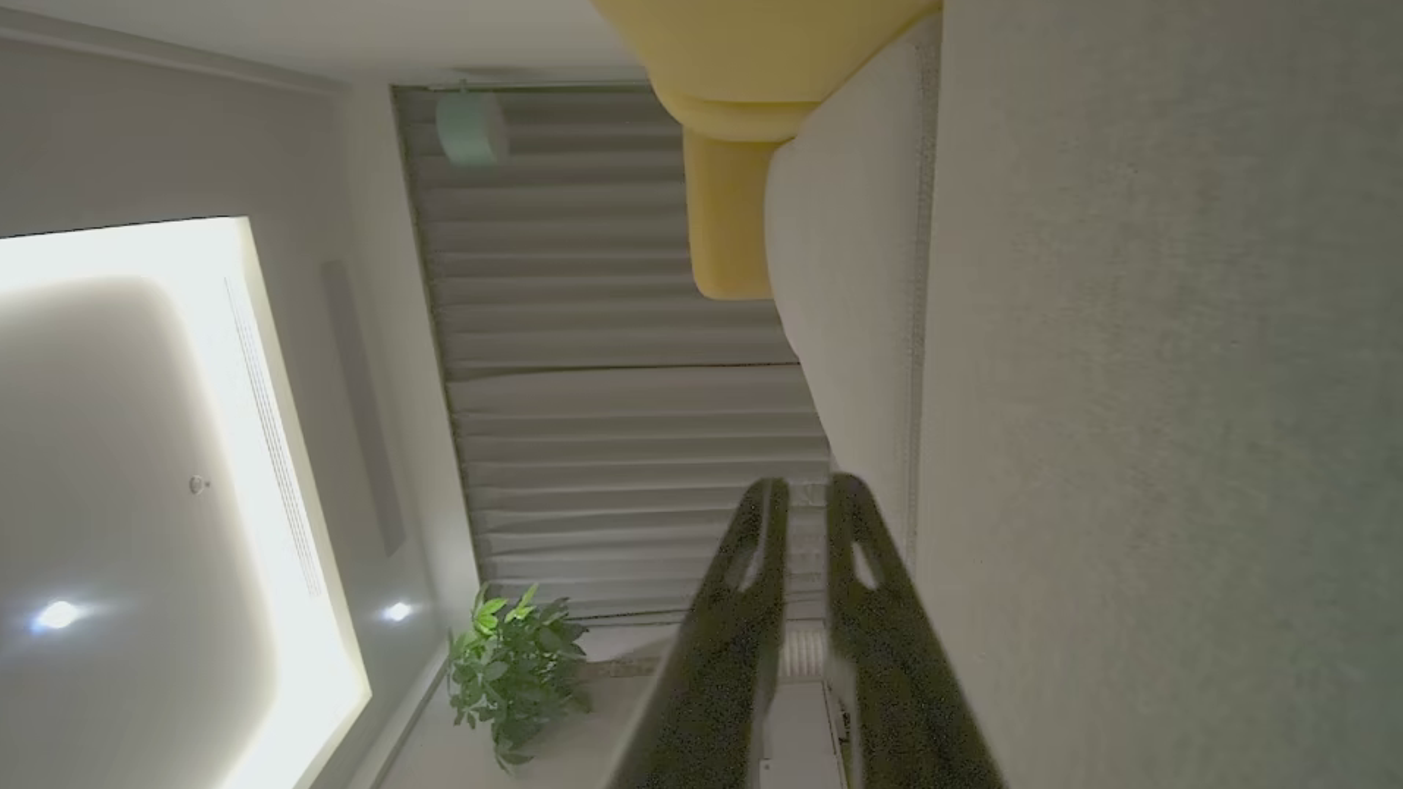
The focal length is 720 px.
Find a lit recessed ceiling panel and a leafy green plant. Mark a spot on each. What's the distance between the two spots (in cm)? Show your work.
Lit recessed ceiling panel: pixel (81, 515), depth ≈ 199.6 cm
Leafy green plant: pixel (510, 669), depth ≈ 343.2 cm
Gap across the image ≈ 111.1 cm
Depth gap = 343.2 − 199.6 = 143.6 cm
Distance = √(gap across the image² + depth gap²) = √(111.1² + 143.6²) = 181.6 cm
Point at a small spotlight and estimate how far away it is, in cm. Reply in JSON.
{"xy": [57, 613], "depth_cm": 191.2}
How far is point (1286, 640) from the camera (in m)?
0.147
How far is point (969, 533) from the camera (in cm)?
32.5
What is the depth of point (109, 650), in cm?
207.6
